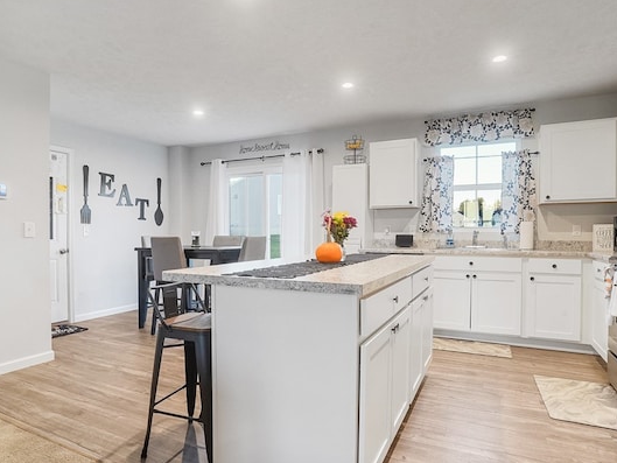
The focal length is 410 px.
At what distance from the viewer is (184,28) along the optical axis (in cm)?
272

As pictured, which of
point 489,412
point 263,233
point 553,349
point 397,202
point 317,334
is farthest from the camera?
point 263,233

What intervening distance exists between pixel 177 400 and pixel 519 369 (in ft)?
8.99

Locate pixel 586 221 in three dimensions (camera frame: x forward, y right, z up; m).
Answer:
(4.41, 2.84, 0.11)

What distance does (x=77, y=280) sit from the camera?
16.8ft

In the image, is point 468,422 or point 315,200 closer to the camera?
point 468,422

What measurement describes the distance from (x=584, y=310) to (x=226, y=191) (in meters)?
4.78

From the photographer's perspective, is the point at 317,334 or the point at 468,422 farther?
the point at 468,422

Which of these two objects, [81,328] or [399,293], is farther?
[81,328]

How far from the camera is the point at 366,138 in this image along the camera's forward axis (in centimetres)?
538

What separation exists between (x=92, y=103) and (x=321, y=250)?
331 centimetres

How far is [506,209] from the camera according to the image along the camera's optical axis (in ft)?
15.4

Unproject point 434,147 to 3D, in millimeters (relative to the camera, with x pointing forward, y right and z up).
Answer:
(5015, 1494, 1004)

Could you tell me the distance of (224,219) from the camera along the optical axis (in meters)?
6.47

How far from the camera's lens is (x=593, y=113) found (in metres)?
4.32

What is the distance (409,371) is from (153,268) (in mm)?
2944

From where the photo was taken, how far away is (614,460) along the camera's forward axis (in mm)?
2159

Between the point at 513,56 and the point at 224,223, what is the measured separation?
14.8 feet

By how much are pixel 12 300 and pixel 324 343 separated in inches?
116

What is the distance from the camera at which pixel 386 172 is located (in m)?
4.92

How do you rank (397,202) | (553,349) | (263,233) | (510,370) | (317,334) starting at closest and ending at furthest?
(317,334) < (510,370) < (553,349) < (397,202) < (263,233)

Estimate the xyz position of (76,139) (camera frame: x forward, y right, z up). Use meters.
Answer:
(5.08, -2.96, 1.18)

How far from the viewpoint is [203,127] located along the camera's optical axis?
5406 millimetres
